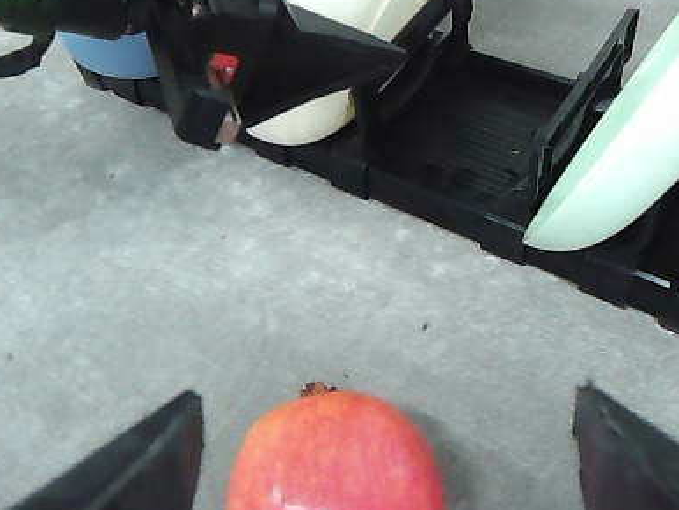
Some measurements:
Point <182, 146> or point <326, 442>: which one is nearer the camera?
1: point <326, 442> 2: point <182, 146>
1
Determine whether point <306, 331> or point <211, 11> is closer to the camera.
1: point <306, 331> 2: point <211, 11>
2
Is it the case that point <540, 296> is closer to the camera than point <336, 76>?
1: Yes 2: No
2
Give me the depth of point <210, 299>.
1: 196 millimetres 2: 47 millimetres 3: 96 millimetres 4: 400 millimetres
4
